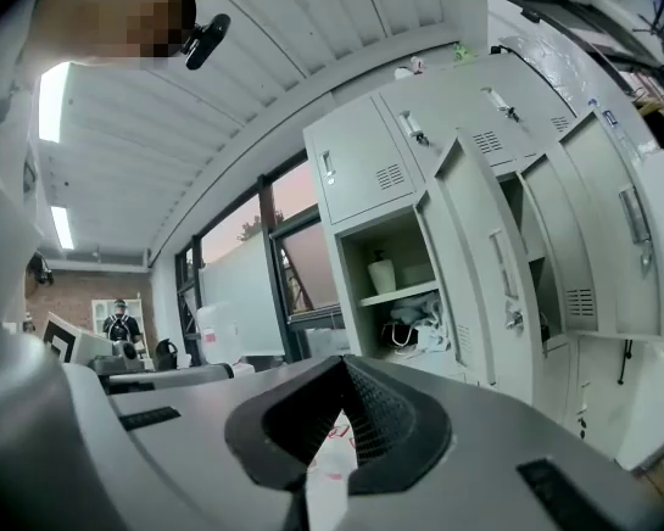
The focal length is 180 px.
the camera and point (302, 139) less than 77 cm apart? no
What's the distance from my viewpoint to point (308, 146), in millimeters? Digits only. 620
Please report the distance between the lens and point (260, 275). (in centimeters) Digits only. 172.3
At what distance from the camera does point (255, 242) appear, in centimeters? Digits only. 179.3
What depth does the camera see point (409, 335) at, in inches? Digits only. 22.3
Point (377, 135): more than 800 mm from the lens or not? no
